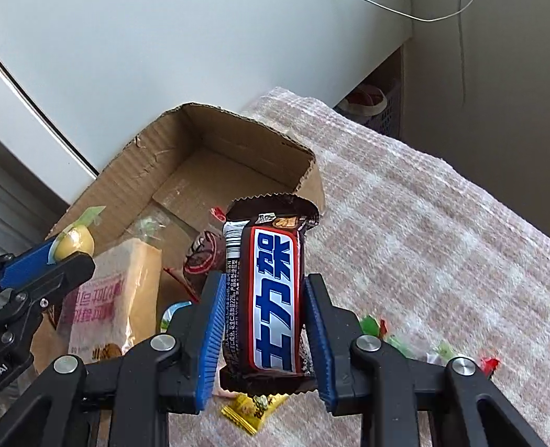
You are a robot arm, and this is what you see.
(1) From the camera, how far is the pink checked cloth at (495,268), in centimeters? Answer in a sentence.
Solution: In this image, the depth of the pink checked cloth at (495,268) is roughly 19.8 cm.
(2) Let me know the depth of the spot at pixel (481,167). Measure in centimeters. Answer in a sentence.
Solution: Along the camera's viewing axis, the spot at pixel (481,167) is 64.5 cm out.
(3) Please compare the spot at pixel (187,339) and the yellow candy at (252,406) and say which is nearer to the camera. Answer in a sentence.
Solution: Of the spot at pixel (187,339) and the yellow candy at (252,406), the one in front from the camera's view is the spot at pixel (187,339).
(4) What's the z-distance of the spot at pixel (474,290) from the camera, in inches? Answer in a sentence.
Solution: The spot at pixel (474,290) has a depth from the camera of 7.7 in.
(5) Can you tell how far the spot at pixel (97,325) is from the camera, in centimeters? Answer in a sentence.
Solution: The spot at pixel (97,325) sits 19.1 cm from the camera.
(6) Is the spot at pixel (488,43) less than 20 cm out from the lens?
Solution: no
